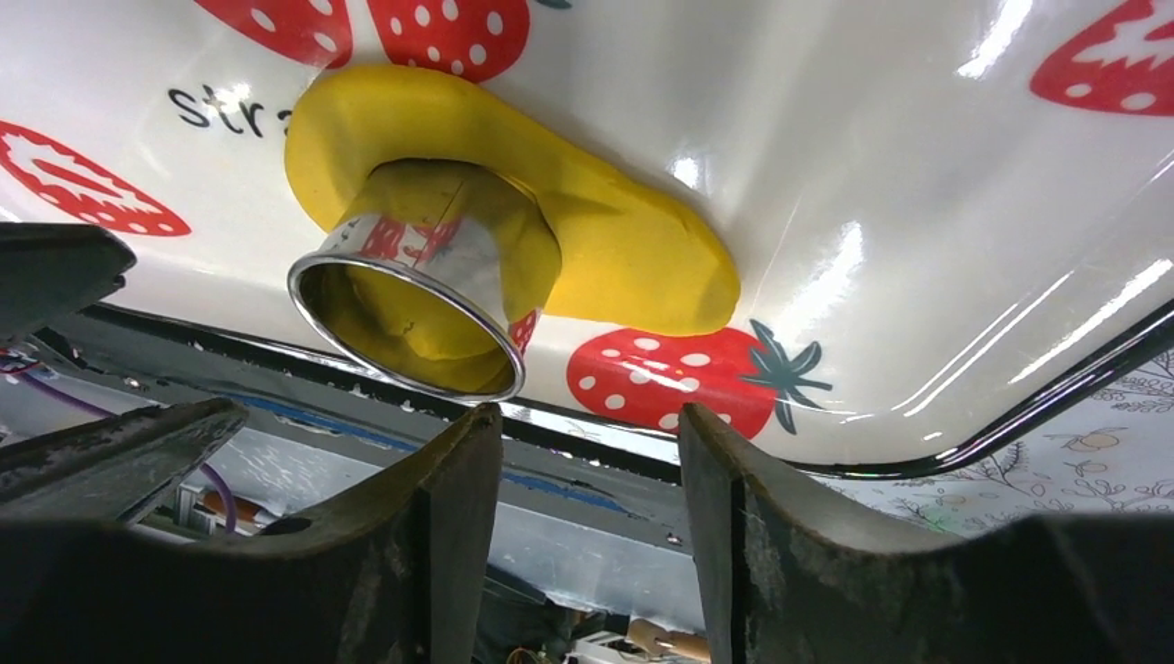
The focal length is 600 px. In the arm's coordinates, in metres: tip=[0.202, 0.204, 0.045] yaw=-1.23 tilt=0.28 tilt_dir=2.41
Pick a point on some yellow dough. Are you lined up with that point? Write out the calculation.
Yellow dough: at (649, 275)
Going straight down, the gripper lands at: (620, 300)
Error right in the picture ≈ 0.008 m
Error up in the picture ≈ 0.013 m
Picture right, in the arm's axes = (cos(yaw), sin(yaw)) = (cos(-1.23), sin(-1.23)) = (0.334, -0.942)
Picture up, in the arm's axes = (-sin(yaw), cos(yaw)) = (0.942, 0.334)
Move = error right × picture right + error up × picture up = 0.008 × (0.334, -0.942) + 0.013 × (0.942, 0.334) = (0.015, -0.003) m
New position = tip + move = (0.202, 0.204) + (0.015, -0.003) = (0.217, 0.201) m
Distance to move = √(0.015² + (-0.003)²) = 0.015 m
Lined up (within 0.02 m)? 0.015 < 0.02, so yes
